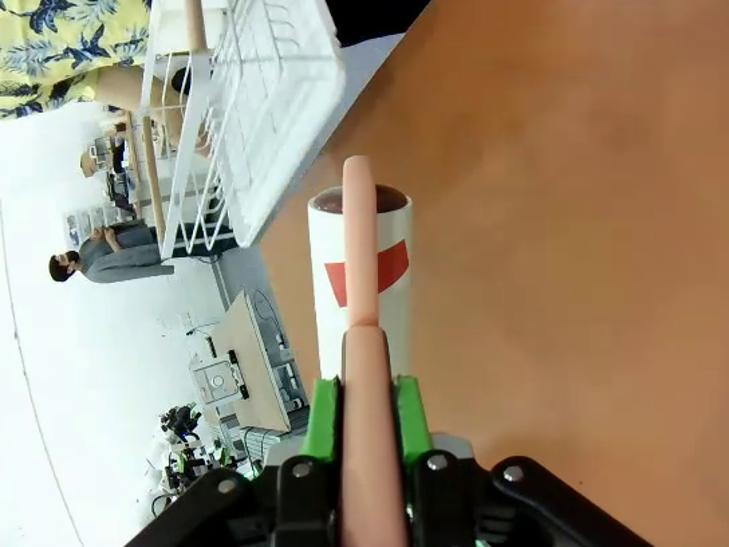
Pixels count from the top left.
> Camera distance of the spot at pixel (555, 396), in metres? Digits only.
0.44
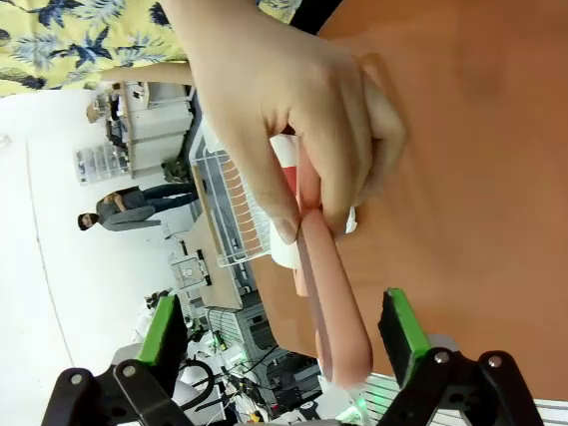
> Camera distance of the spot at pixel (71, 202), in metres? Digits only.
4.56
